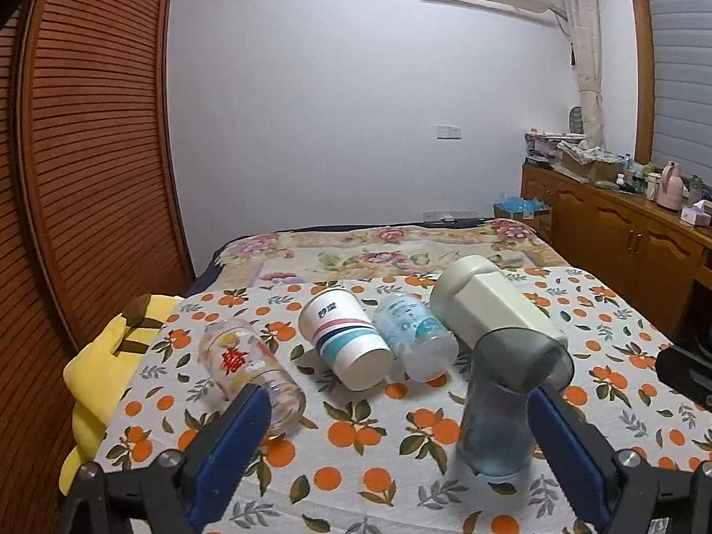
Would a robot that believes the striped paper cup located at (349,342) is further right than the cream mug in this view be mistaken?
Yes
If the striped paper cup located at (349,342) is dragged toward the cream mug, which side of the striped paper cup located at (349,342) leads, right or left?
Right
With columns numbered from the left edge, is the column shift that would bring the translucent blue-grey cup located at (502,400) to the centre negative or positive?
Negative
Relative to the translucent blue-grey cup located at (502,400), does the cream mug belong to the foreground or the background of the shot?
The background
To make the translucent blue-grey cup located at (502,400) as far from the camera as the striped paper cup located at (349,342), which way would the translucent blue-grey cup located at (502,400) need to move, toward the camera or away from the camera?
Away from the camera
